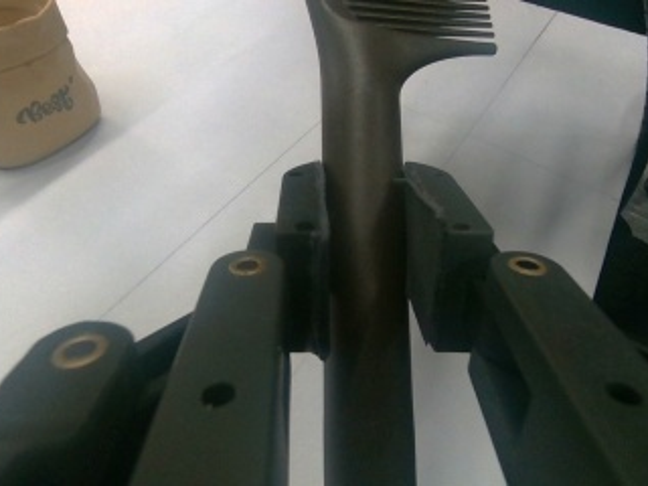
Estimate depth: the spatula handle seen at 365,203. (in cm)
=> 9.9 cm.
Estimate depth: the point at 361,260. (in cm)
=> 9.8 cm.
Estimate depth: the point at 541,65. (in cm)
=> 37.9 cm.
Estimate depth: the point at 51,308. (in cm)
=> 21.4 cm.
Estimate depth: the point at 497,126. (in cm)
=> 32.2 cm.
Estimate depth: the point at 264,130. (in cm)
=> 30.4 cm.
